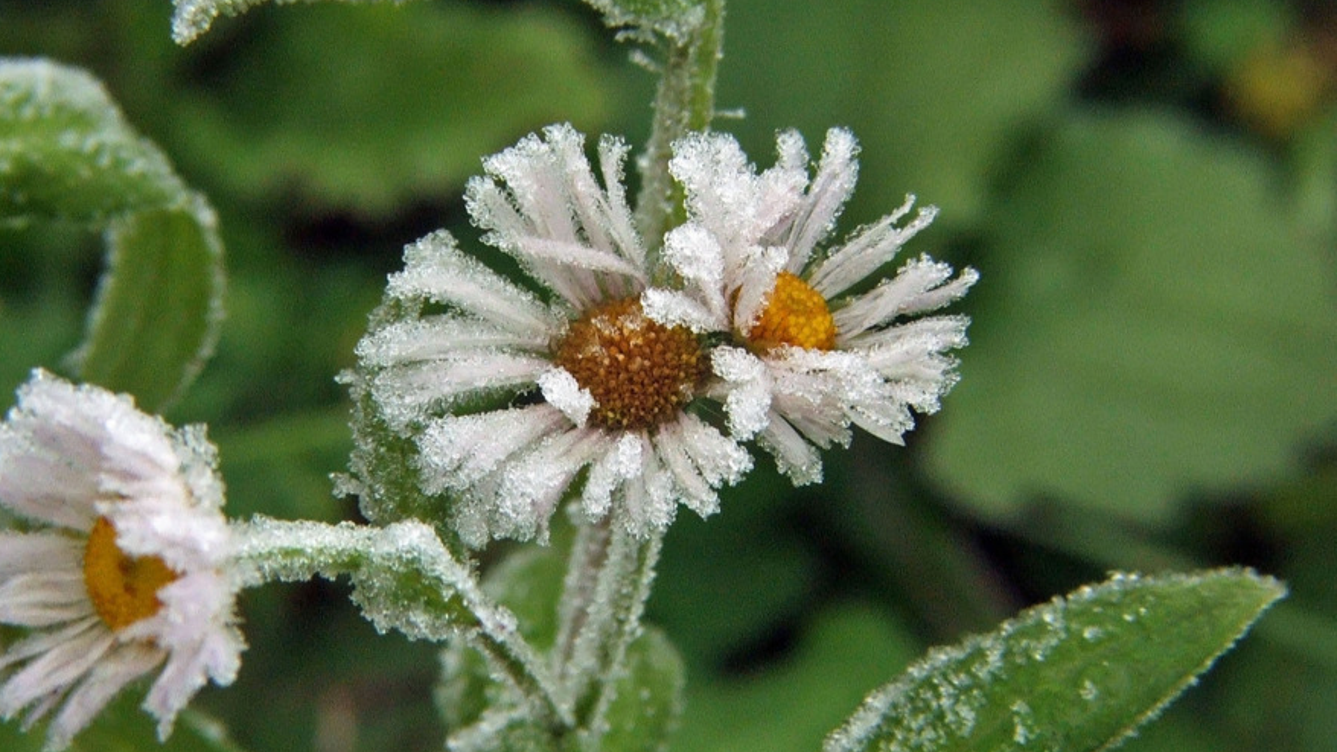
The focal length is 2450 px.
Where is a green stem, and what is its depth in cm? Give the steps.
Position in the image: (402, 589)
Edges: (258, 518), (570, 711)
Size in pixels = √((570 - 258)² + (711 - 518)²) = 367 px
Real size ≈ 1.9 cm
Distance from the camera = focal length × real size / size in pixels = 2450 × 1.9 / 367 = 12.7 cm
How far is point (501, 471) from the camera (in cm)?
12.7
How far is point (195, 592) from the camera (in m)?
0.118
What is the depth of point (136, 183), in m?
0.161
